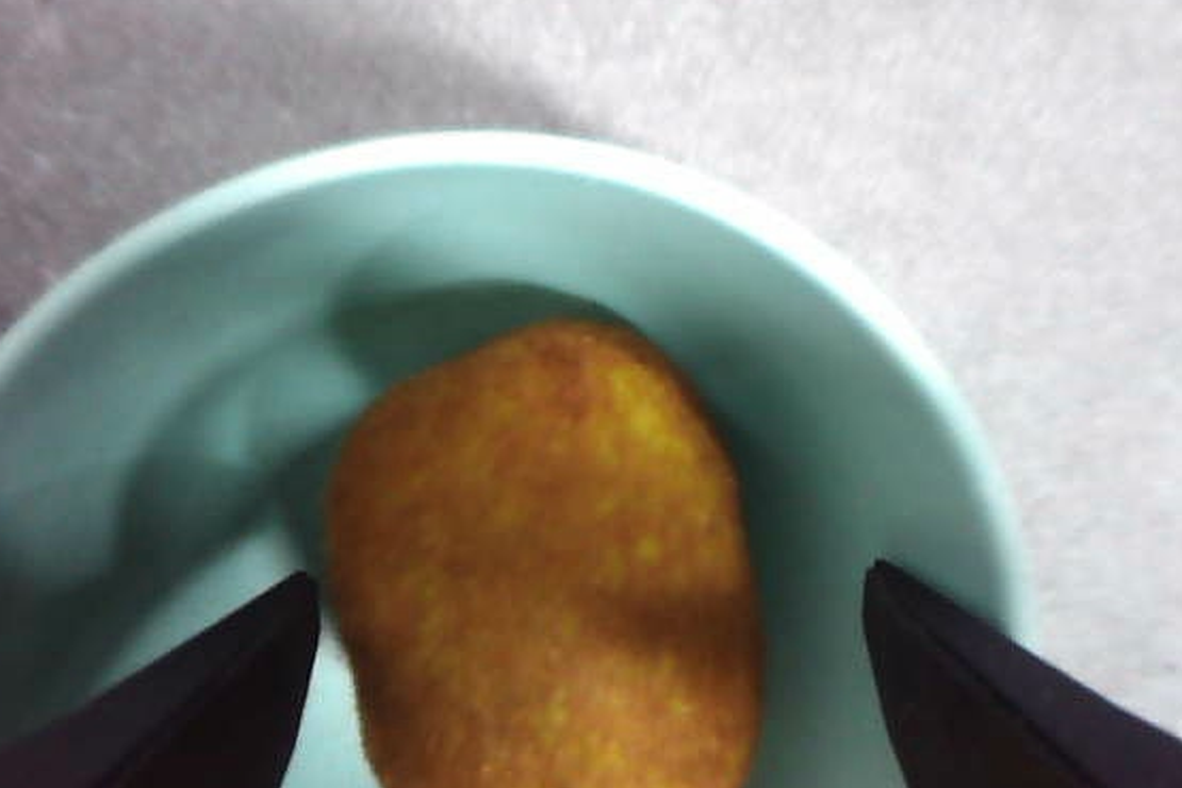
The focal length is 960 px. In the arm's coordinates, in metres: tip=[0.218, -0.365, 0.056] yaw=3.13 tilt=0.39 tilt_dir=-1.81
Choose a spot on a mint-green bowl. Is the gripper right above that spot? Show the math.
Mint-green bowl: at (118, 480)
Spot straight below the gripper: (603, 595)
Gap right in the image ≈ -0.060 m
Gap up in the image ≈ 0.016 m
Image right, in the arm's axes = (cos(yaw), sin(yaw)) = (cos(3.13), sin(3.13)) = (-1.000, 0.012)
Image up, in the arm's axes = (-sin(yaw), cos(yaw)) = (-0.012, -1.000)
Move = gap right × image right + gap up × image up = -0.060 × (-1.000, 0.012) + 0.016 × (-0.012, -1.000) = (0.060, -0.017) m
Target = tip + move = (0.218, -0.365) + (0.060, -0.017) = (0.278, -0.382) m
Distance to move = √(0.060² + (-0.017)²) = 0.062 m
Lined up (within 0.02 m)? 0.062 ≥ 0.02, so no
